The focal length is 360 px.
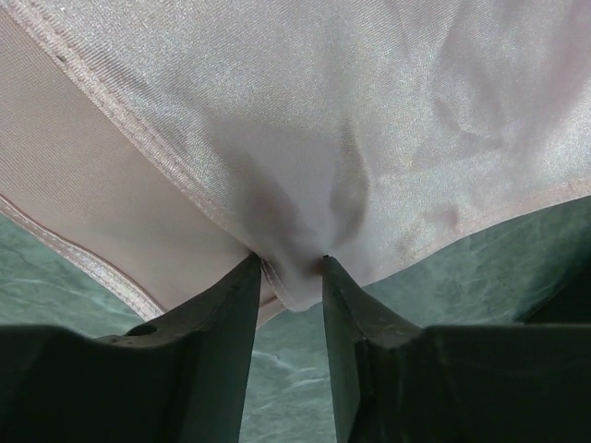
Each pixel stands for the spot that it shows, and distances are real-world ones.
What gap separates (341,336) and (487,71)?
0.340ft

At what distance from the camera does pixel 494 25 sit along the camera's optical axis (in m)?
0.111

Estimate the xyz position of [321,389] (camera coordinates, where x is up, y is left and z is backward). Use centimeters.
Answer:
(-11.3, -1.3, -23.9)

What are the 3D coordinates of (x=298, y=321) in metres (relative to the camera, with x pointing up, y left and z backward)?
(-0.052, 0.002, -0.185)

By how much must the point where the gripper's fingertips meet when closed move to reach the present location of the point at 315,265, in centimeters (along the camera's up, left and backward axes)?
(-0.2, -1.1, -1.0)

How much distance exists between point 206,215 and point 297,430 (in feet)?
0.715

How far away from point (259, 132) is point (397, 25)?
5.2 cm

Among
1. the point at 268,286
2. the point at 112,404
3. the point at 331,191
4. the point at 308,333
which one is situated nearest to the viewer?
the point at 112,404

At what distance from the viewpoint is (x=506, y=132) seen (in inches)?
5.49

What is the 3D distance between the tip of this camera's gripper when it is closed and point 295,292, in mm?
20

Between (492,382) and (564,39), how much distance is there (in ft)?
0.443

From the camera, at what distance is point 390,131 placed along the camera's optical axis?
0.128 m

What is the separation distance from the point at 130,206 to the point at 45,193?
24 mm

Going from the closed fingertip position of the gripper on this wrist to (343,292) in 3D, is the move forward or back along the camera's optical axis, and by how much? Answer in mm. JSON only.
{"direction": "back", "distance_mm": 48}

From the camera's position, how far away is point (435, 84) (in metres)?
0.120

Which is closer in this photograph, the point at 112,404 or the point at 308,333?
the point at 112,404

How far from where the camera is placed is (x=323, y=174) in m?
0.132

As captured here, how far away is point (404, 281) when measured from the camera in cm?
18.4

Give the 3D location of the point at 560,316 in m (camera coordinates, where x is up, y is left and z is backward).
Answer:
(-0.059, -0.157, -0.218)

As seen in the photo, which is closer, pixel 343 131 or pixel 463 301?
pixel 343 131

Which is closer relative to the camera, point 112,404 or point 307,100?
point 112,404

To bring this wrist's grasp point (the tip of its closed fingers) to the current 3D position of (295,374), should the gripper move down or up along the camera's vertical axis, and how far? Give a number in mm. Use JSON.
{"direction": "down", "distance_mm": 75}

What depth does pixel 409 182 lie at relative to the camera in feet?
0.475

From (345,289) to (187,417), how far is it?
0.177 feet

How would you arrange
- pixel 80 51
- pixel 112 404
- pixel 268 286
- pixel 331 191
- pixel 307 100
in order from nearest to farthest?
pixel 112 404
pixel 80 51
pixel 307 100
pixel 331 191
pixel 268 286

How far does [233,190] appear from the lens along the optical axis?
0.412 feet

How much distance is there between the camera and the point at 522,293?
0.719 ft
